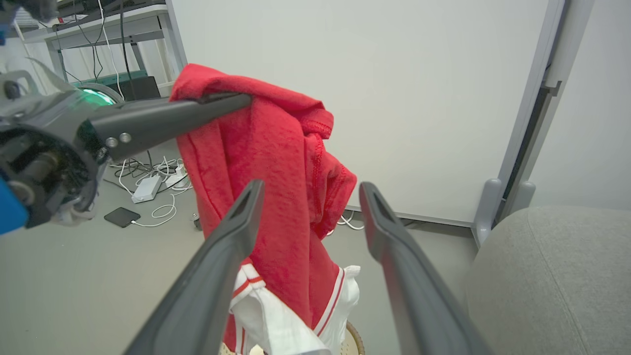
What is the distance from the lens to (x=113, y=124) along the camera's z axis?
0.358 ft

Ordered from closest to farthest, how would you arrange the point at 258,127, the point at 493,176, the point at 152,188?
the point at 258,127 → the point at 493,176 → the point at 152,188

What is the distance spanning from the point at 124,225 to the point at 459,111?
4.194 feet

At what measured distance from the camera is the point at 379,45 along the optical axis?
58.5cm

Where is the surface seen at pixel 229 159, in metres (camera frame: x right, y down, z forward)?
(-0.054, -0.011, 0.158)

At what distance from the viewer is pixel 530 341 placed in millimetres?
258

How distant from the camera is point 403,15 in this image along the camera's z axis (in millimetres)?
539

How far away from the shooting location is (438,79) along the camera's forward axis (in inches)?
22.75

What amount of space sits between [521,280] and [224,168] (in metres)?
0.407

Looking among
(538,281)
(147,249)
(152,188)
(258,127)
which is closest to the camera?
(258,127)

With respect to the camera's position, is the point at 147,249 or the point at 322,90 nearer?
the point at 322,90

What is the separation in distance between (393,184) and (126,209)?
1.160 meters

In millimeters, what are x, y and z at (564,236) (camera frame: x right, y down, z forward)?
(356, 86, 320)

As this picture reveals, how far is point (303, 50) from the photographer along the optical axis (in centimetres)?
65.0

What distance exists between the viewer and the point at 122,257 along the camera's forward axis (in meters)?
0.826

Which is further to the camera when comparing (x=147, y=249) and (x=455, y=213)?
(x=147, y=249)

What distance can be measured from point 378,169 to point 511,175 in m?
0.358

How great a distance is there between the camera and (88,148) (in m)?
0.110

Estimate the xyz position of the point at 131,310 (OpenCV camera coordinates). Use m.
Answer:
(-0.505, 0.377, 0.648)

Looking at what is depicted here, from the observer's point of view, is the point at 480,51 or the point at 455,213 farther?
the point at 455,213

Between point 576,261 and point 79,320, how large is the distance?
1085 mm

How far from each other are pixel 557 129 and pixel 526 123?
0.068 m

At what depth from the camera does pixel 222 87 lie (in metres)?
0.131
